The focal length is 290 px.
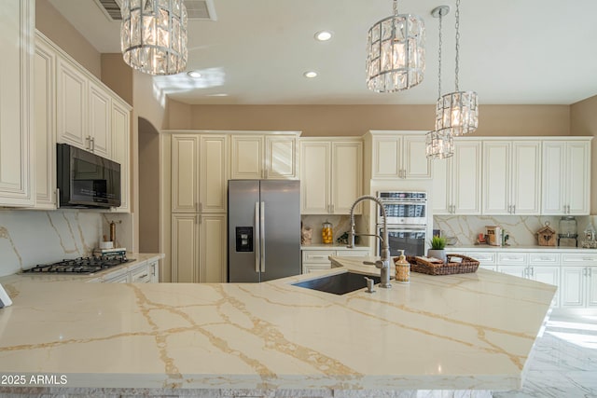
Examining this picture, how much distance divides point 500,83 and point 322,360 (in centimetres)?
422

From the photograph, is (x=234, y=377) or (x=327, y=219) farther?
(x=327, y=219)

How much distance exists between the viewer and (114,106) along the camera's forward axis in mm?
2682

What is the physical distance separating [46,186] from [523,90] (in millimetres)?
5199

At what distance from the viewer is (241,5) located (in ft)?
7.47

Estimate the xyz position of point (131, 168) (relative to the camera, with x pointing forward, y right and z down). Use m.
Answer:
(3.08, -1.77, -0.33)

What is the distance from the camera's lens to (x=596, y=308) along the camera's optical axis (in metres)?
3.72

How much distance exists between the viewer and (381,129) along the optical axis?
440 cm

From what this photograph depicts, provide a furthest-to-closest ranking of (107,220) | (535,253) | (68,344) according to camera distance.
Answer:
1. (535,253)
2. (107,220)
3. (68,344)

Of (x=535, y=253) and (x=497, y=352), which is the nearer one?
(x=497, y=352)

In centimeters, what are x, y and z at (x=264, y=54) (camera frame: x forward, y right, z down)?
(299, -35, -150)

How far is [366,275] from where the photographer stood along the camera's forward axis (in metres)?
1.89

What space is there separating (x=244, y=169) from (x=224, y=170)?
0.28 metres

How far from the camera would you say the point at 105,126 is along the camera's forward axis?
253 centimetres

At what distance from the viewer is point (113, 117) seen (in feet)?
8.71

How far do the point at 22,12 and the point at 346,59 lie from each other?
255 centimetres

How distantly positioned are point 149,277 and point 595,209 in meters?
5.54

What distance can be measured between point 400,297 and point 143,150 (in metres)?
3.79

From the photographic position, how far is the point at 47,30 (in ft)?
7.45

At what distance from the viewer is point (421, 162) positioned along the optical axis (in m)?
3.88

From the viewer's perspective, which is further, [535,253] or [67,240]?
[535,253]

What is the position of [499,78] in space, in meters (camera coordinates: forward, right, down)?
(3.49, 2.43, -1.45)

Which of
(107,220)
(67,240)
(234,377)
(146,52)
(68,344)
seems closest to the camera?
(234,377)
